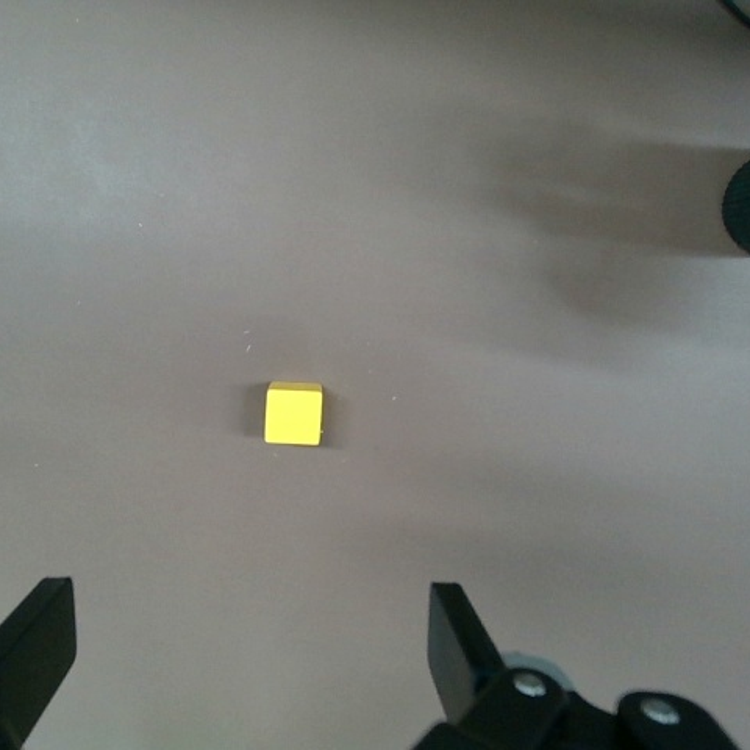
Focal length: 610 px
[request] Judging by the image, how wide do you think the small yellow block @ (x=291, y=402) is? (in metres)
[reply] It's about 0.049 metres across.
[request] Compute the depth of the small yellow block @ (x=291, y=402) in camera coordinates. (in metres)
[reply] Approximately 0.548 metres.
